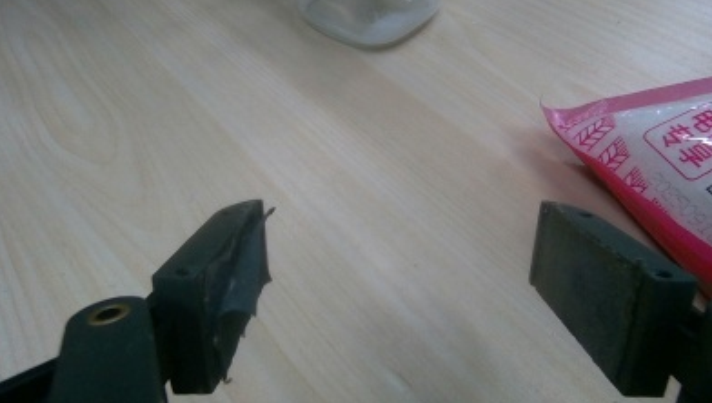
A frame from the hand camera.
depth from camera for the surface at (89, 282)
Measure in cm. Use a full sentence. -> Along the camera's viewing axis, the surface at (89, 282) is 14.2 cm out.
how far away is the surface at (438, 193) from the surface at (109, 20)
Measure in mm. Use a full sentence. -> The segment joining the surface at (109, 20) and the surface at (438, 193) has a length of 217 mm.
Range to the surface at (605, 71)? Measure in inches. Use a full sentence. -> The surface at (605, 71) appears at a camera distance of 7.9 in.
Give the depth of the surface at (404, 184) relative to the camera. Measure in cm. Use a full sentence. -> In camera coordinates, the surface at (404, 184) has a depth of 16.3 cm.
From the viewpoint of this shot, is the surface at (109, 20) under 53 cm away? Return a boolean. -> true
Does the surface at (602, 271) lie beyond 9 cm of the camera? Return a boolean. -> false
